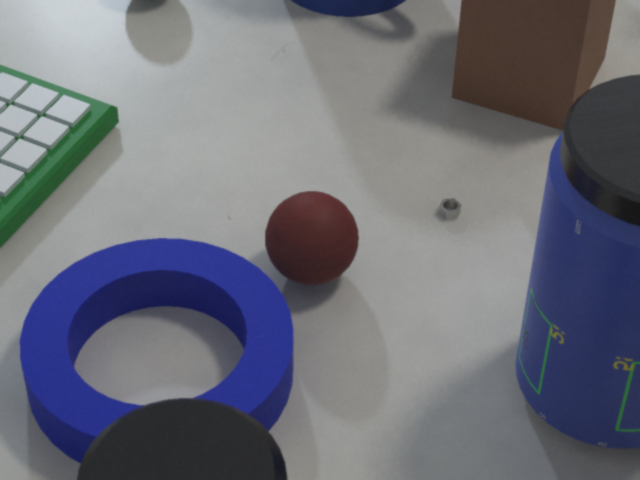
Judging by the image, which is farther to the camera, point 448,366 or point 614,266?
point 448,366

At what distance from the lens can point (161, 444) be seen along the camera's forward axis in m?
0.47

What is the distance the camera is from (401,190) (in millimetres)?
734

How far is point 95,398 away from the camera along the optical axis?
609mm

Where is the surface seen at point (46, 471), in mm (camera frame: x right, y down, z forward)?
(-112, 95, 613)

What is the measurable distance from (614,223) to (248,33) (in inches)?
13.16

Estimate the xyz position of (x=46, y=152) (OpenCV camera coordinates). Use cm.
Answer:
(-13.3, -4.3, 72.7)

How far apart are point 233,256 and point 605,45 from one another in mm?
256

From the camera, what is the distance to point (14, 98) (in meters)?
0.76

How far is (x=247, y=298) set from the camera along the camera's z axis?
64.9 cm

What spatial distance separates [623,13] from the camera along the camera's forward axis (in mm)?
839

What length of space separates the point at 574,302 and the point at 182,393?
0.18m

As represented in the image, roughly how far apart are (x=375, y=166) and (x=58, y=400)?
21.8 centimetres

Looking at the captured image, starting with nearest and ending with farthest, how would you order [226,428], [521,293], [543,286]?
[226,428], [543,286], [521,293]

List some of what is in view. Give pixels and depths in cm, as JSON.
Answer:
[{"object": "ball", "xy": [311, 238], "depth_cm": 65.8}, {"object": "nut", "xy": [452, 205], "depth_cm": 72.4}]

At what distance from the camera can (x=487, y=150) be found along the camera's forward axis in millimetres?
756

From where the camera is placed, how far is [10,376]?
0.65 meters
